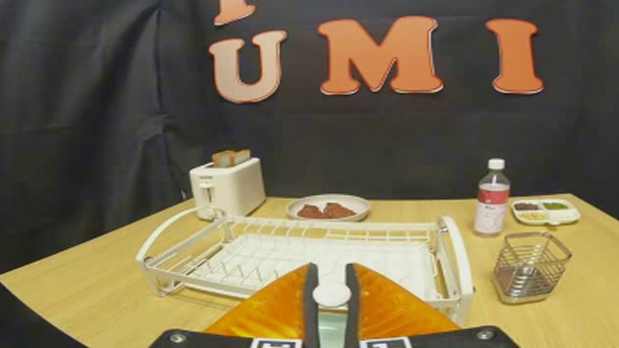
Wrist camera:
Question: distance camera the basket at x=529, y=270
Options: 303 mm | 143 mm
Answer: 303 mm

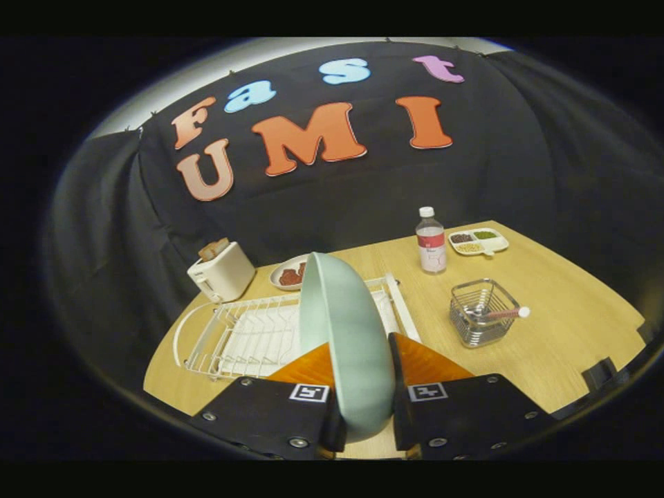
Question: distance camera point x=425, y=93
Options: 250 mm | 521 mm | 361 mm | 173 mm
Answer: 521 mm

